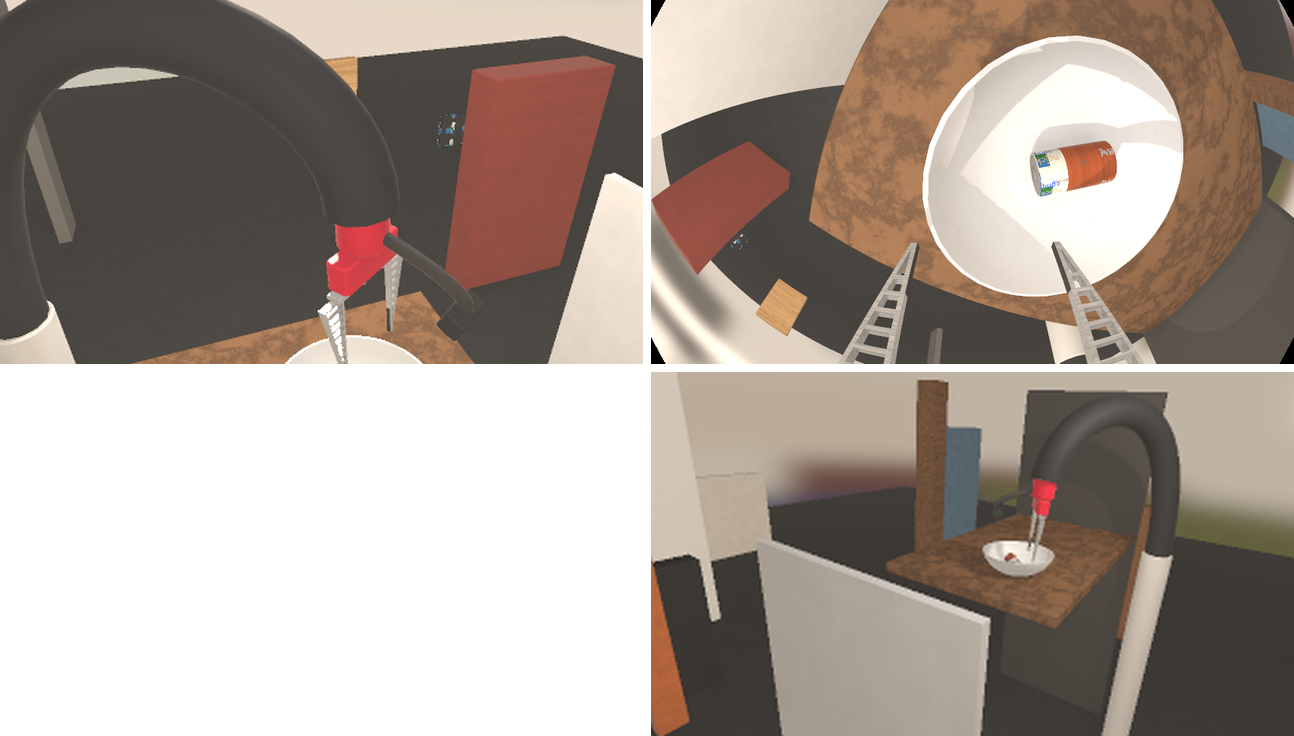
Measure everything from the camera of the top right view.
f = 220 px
[INFO] distance camera to the battery at (1073, 167): 0.139m
[INFO] the bowl at (1041, 114) depth: 0.154m
[INFO] the point at (895, 20) z distance from camera: 0.127m
[INFO] the point at (1073, 94) depth from viewpoint: 0.140m
[INFO] less depth (the point at (991, 210) vs the point at (1156, 280)): the point at (991, 210)
[INFO] viewer distance to the point at (843, 94): 0.150m
[INFO] depth reading for the point at (889, 14): 0.125m
